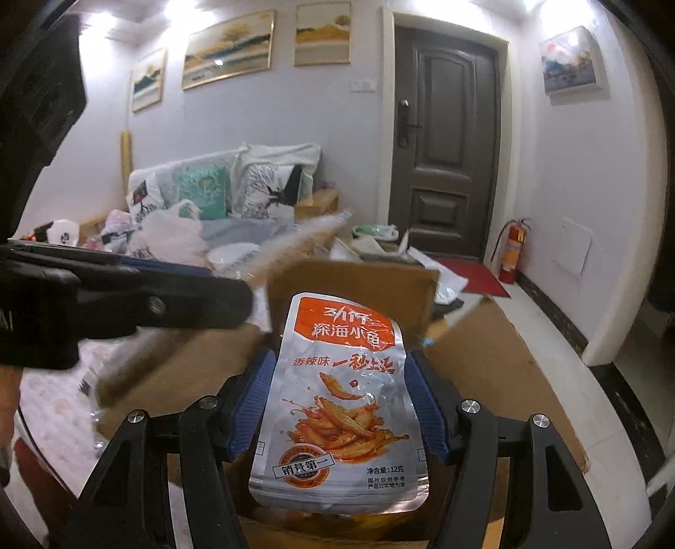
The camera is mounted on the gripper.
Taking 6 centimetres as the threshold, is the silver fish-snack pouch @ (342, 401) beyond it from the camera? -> Yes.
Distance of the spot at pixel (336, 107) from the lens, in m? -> About 1.441 metres.
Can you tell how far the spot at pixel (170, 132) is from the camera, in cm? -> About 154.2 centimetres.
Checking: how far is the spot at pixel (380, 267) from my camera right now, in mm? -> About 177 millimetres.
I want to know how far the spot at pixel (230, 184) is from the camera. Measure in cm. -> About 159.3 centimetres.
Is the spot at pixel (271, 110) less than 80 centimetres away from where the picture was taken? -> No.
